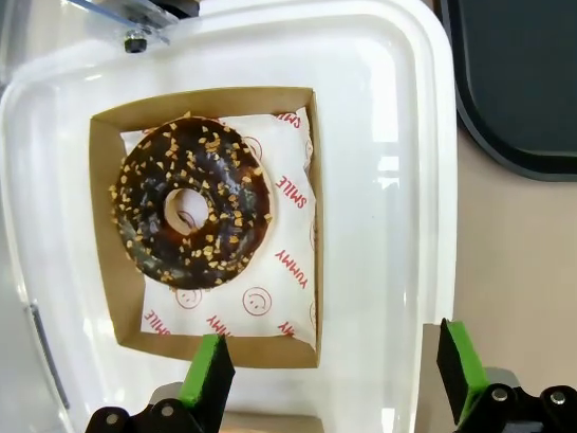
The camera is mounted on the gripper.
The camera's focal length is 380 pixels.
Prompt: Estimate how far from the lens the spot at pixel (515, 397) is. [centimeters] Leave out the unit.
Response: 8.2

Prompt: Between the spot at pixel (444, 289) and the spot at pixel (212, 244), what's the distance? [centimeters] Leave out the unit.
Response: 12.0

Prompt: Which has the larger distance to the camera, the spot at pixel (212, 244) or the spot at pixel (296, 407)?
Response: spot at pixel (296, 407)

